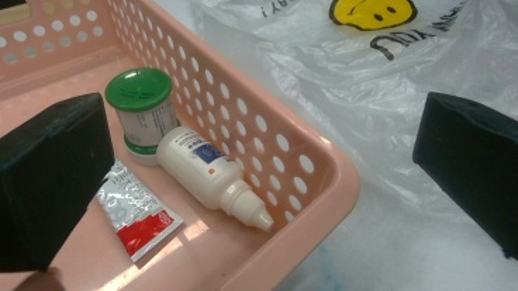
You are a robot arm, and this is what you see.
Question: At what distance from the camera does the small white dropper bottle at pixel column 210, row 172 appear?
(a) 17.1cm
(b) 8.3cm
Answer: a

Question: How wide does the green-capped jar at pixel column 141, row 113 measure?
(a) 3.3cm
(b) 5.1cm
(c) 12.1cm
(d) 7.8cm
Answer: a

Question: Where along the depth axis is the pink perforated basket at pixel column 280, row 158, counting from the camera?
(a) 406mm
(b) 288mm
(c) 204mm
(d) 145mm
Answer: d

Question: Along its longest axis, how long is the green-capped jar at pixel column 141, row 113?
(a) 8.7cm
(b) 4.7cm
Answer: b

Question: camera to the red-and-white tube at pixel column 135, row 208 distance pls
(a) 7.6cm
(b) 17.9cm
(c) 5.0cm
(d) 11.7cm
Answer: b

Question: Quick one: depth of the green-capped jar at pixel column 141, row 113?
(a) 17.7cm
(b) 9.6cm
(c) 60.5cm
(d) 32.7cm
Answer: a

